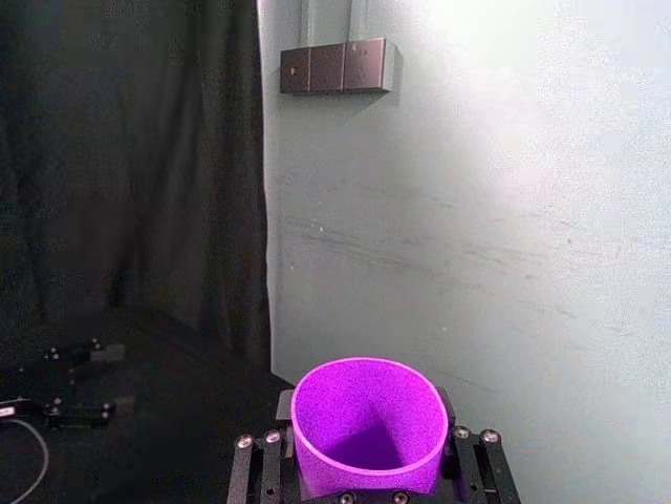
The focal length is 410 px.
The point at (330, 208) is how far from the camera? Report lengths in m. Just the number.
0.913
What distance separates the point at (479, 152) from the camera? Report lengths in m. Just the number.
0.695
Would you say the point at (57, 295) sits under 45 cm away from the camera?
no
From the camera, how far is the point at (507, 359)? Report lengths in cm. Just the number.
72.2
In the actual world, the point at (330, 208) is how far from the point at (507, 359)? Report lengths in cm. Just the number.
46.5
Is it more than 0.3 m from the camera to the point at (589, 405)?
yes
